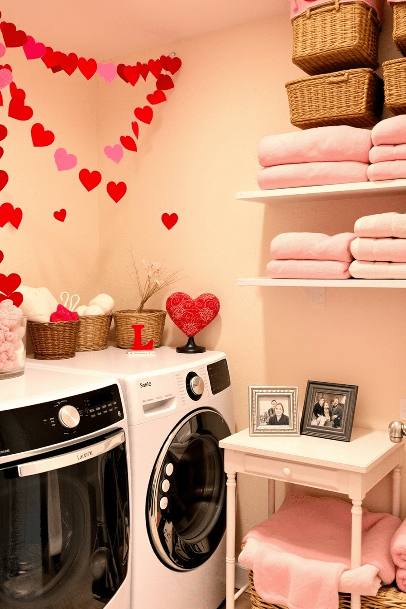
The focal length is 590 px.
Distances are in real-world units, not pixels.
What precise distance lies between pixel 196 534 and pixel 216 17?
208 centimetres

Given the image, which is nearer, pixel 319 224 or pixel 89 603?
pixel 89 603

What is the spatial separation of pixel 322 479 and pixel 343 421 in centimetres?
27

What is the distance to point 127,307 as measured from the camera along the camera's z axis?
295 centimetres

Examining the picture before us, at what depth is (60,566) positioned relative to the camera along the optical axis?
1705 millimetres

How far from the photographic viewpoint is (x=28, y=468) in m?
1.58

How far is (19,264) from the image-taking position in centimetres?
258

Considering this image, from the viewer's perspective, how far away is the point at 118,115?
9.59 ft

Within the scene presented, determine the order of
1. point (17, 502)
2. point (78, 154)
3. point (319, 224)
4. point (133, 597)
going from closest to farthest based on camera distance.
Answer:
point (17, 502) → point (133, 597) → point (319, 224) → point (78, 154)

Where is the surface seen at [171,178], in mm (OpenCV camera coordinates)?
(-147, -590, 2787)

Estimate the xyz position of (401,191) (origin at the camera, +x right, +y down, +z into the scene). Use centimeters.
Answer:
(69, -39, 207)

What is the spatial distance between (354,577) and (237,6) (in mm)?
2108

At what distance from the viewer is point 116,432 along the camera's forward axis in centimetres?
190

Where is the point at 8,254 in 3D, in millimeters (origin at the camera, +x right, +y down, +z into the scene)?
(-831, -213, 2536)

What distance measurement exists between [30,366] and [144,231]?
3.12 ft

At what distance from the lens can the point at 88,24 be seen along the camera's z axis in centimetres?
250

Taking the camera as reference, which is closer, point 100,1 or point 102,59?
point 100,1

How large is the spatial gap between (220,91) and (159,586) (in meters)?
2.00

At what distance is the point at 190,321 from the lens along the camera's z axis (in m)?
2.55

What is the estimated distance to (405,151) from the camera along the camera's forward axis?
1.89m

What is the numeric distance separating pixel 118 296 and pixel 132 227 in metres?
0.35

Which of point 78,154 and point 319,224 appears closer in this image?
point 319,224

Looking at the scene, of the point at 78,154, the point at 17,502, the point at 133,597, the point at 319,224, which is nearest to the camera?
the point at 17,502
